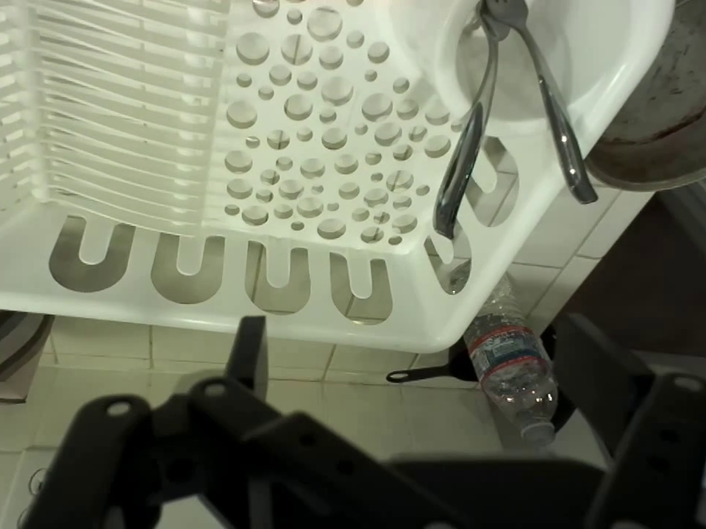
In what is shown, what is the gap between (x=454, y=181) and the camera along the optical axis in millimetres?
323

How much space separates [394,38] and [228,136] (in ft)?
0.502

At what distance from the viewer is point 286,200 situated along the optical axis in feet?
1.628

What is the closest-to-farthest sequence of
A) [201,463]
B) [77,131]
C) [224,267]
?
[201,463]
[77,131]
[224,267]

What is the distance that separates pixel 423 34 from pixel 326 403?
50.5 cm

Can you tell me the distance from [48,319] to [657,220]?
1889 mm

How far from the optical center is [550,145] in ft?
1.208

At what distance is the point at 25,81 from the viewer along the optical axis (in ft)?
1.248

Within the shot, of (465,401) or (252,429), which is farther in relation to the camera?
(465,401)

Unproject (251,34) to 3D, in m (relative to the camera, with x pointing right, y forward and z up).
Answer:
(-0.075, 0.393, 0.169)

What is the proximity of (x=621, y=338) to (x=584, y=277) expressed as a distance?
6.599ft

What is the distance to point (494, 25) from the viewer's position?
34.4cm

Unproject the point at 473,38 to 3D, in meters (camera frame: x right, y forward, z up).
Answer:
(0.075, 0.349, 0.143)

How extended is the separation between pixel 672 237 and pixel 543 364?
1732 millimetres

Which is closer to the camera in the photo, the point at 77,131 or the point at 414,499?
the point at 414,499

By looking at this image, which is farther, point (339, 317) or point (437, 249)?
point (437, 249)

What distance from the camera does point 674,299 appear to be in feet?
7.300

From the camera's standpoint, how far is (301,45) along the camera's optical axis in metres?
0.404

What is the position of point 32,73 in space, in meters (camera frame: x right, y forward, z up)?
(-0.235, 0.381, 0.141)

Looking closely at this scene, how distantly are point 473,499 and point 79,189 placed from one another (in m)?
0.459

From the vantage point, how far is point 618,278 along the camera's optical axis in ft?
6.855

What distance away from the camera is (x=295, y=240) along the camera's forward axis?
0.524 metres

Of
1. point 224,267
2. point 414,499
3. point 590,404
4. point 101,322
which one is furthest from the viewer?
point 101,322
